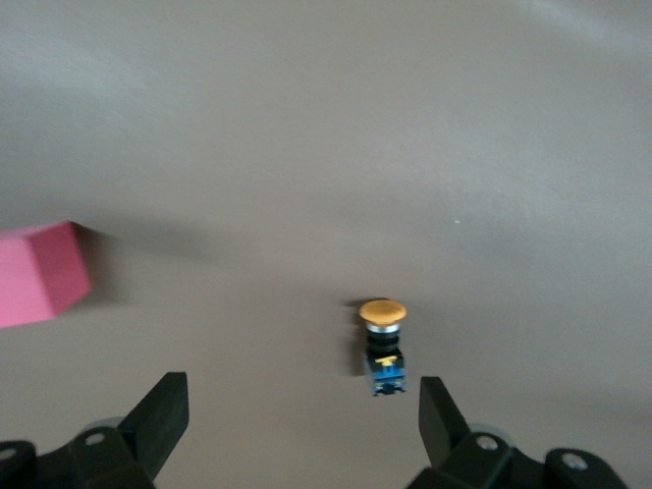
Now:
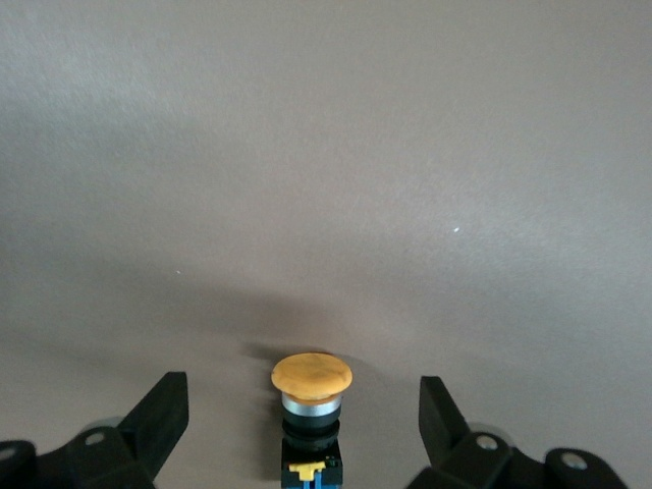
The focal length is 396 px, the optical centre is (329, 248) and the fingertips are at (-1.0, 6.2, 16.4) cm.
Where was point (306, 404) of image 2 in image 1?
[382, 326]
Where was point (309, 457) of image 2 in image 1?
[385, 355]
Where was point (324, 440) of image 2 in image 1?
[392, 345]
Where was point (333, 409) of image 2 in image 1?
[396, 329]
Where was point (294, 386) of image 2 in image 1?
[375, 317]
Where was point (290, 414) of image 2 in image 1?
[372, 332]
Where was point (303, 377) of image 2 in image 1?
[378, 312]
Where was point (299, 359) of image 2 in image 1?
[373, 303]
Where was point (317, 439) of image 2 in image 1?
[388, 345]
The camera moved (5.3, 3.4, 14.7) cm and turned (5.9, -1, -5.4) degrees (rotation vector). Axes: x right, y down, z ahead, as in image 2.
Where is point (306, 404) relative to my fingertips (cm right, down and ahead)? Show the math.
Same point in image 1: (382, 326)
Lens distortion: small
With the camera's turn undone = (382, 326) rotated by (-5.9, 1, 5.4) degrees = (381, 375)
Disparity in x = 381 - 306 = 75 px
Pixels from centre = 381 - 329 = 52 px
Depth = (focal length * move right - pixels from centre * move ahead) / disparity = (396 * 5.3 - 52 * 14.7) / 75 = (2098.8 - 764.4) / 75 = 1334.4 / 75 = 17.8 cm
Right of the camera = (x - centre x) * depth / focal length = (306 - 329) * 17.8 / 396 = -1.0 cm
Down from the camera = (y - centre y) * depth / focal length = (404 - 248) * 17.8 / 396 = 7.0 cm
Offset = (right, down, depth) - fingertips = (-1.0, 7.0, 17.8) - (-1.0, 6.2, 16.4) = (0.0, 0.8, 1.4) cm
Is that point where the fingertips would close? maybe
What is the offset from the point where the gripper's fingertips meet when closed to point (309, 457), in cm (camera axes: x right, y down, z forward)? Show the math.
Same point in image 1: (385, 355)
Lens distortion: small
With the camera's turn undone = (385, 355) rotated by (-5.9, 1, 5.4) degrees = (381, 406)
Disparity in x = 381 - 309 = 72 px
Pixels from centre = 381 - 329 = 52 px
Depth = (focal length * move right - pixels from centre * move ahead) / disparity = (396 * 5.3 - 52 * 14.7) / 72 = (2098.8 - 764.4) / 72 = 1334.4 / 72 = 18.5 cm
Right of the camera = (x - centre x) * depth / focal length = (309 - 329) * 18.5 / 396 = -0.9 cm
Down from the camera = (y - centre y) * depth / focal length = (457 - 248) * 18.5 / 396 = 9.8 cm
Offset = (right, down, depth) - fingertips = (-0.9, 9.8, 18.5) - (-1.0, 6.2, 16.4) = (0.1, 3.6, 2.1) cm
Is that point where the fingertips would close? no
